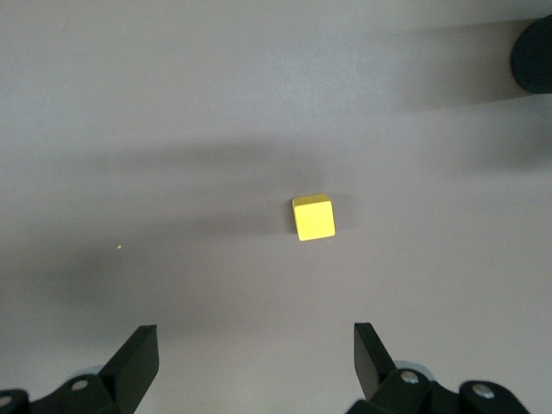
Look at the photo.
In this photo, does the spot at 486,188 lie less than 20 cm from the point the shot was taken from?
nope
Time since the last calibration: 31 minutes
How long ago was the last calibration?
31 minutes
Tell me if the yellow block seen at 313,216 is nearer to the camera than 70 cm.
yep
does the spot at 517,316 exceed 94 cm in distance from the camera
nope
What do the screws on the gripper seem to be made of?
Metal
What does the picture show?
A small block sits on a plain grey surface, with two black gripper fingers at the bottom edge and a dark rounded object at the upper right.
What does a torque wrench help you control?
It helps you control how tightly a bolt or nut is turned.
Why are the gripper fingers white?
They aren't white; the gripper fingers are black.
